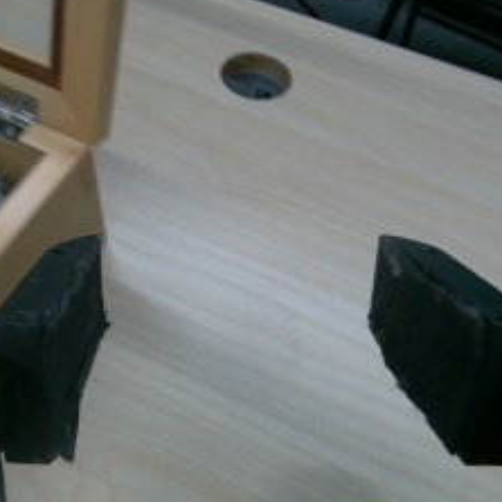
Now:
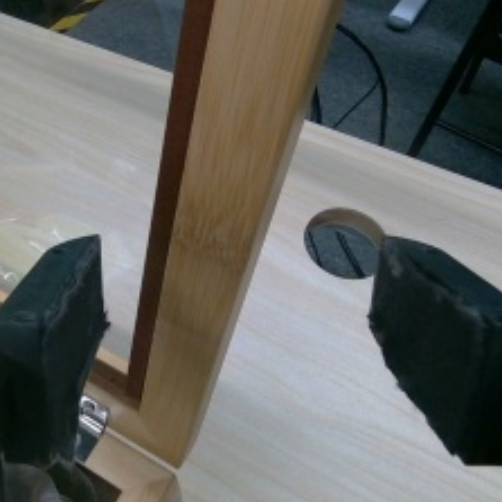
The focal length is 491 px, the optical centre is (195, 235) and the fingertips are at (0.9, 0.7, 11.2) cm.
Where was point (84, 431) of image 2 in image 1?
[18, 124]
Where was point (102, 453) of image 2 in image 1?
[32, 136]
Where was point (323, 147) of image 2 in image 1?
[240, 9]
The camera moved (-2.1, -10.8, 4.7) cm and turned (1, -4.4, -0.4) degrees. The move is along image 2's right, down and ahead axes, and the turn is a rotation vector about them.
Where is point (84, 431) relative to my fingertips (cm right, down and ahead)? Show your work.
Same point in image 1: (18, 124)
Lens distortion: small
Without the rotation = (18, 124) rotated by (-1, 4.4, 0.4) degrees = (61, 134)
Disparity in y = 134 - 431 = -297 px
Pixels from centre = 134 - 235 = -101 px
Depth = (focal length * move down - pixels from centre * move ahead) / disparity = (491 * (-10.8) - (-101) * 4.7) / (-297) = (-5302.8 - (-474.7)) / (-297) = -4828.1 / (-297) = 16.3 cm
Right of the camera = (x - centre x) * depth / focal length = (84 - 195) * 16.3 / 491 = -3.7 cm
Down from the camera = (y - centre y) * depth / focal length = (431 - 235) * 16.3 / 491 = 6.5 cm
Offset = (right, down, depth) - fingertips = (-3.7, 6.5, 16.3) - (0.9, 0.7, 11.2) = (-4.6, 5.8, 5.1) cm
If I closed now, would that point be between the fingertips? no
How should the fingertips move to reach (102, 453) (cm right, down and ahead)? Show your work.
Same point in image 1: (32, 136)
Lens distortion: small
Without the rotation = (32, 136) rotated by (-1, 4.4, 0.4) degrees = (74, 146)
Disparity in y = 146 - 453 = -307 px
Pixels from centre = 146 - 235 = -89 px
Depth = (focal length * move down - pixels from centre * move ahead) / disparity = (491 * (-10.8) - (-89) * 4.7) / (-307) = (-5302.8 - (-418.3)) / (-307) = -4884.5 / (-307) = 15.9 cm
Right of the camera = (x - centre x) * depth / focal length = (102 - 195) * 15.9 / 491 = -3.0 cm
Down from the camera = (y - centre y) * depth / focal length = (453 - 235) * 15.9 / 491 = 7.1 cm
Offset = (right, down, depth) - fingertips = (-3.0, 7.1, 15.9) - (0.9, 0.7, 11.2) = (-3.9, 6.4, 4.7) cm
If I closed now, would that point be between the fingertips? no
